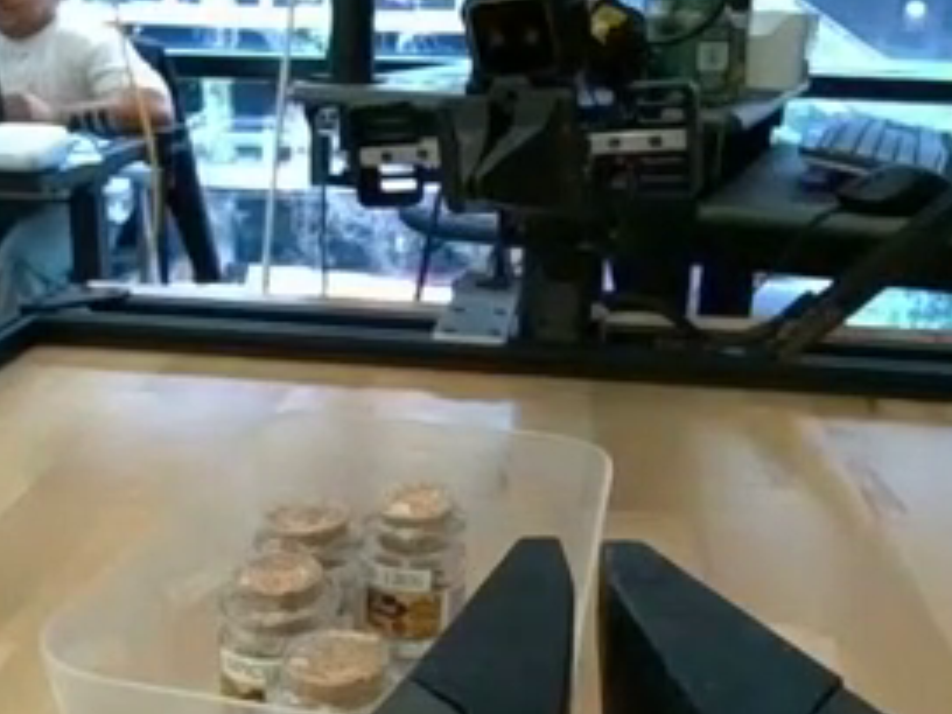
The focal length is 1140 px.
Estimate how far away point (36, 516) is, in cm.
53.2
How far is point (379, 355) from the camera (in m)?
0.770
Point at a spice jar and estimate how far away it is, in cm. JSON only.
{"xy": [418, 558], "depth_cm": 42.2}
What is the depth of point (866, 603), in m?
0.480
